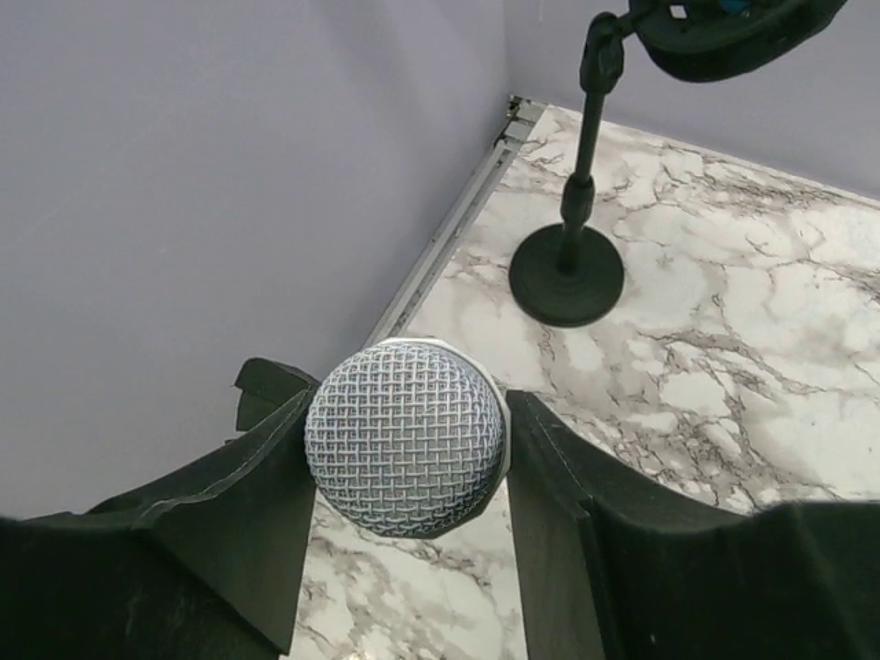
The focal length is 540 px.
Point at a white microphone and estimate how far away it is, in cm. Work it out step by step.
Position in the image: (407, 422)
Endpoints: (305, 438), (509, 438)
Size in the image = 509 - 305 = 204 px
True size ≈ 4.6 cm
Distance from the camera = focal length × true size / size in the image = 540 × 4.6 / 204 = 12.2 cm
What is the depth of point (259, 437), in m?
0.106
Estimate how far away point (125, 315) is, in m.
0.297
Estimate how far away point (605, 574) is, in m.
0.064
